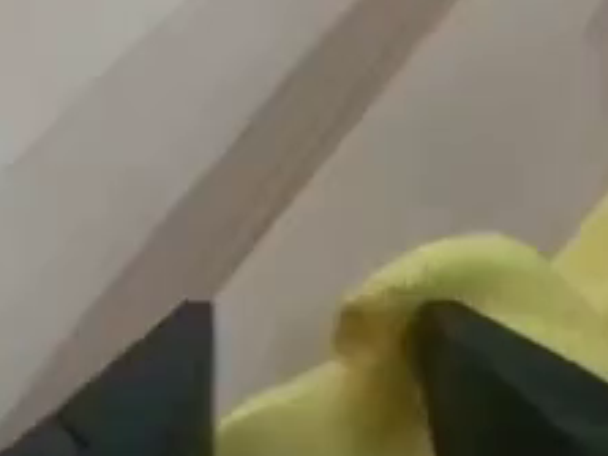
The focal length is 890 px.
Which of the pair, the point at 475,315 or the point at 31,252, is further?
the point at 31,252

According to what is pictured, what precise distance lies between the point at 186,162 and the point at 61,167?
0.021 meters

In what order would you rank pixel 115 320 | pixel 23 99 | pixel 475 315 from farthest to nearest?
pixel 23 99 > pixel 115 320 > pixel 475 315

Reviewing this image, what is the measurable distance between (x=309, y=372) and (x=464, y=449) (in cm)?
3.5

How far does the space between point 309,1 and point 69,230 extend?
70 millimetres

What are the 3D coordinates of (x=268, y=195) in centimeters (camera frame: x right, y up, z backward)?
(-0.6, 0.6, -14.9)

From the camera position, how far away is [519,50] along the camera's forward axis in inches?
6.87

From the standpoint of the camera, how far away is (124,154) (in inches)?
5.94

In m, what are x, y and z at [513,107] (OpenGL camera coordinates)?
(0.038, 0.022, -0.166)

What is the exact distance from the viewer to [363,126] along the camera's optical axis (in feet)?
0.525

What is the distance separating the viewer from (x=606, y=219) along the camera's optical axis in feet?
0.498

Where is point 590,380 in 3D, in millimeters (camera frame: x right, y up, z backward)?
(26, -14, -84)

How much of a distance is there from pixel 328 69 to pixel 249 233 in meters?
0.040

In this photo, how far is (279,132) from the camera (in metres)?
0.157

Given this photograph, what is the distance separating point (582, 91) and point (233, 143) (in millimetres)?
67

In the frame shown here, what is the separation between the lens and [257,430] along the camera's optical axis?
120 mm

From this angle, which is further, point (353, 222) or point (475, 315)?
point (353, 222)

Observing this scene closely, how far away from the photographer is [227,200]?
0.486ft

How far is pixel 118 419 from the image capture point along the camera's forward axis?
0.236 ft

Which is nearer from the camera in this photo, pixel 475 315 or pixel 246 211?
pixel 475 315

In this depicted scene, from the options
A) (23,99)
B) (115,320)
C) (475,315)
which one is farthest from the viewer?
(23,99)

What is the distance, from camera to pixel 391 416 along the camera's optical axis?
12.1 centimetres

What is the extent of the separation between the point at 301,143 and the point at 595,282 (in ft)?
0.175
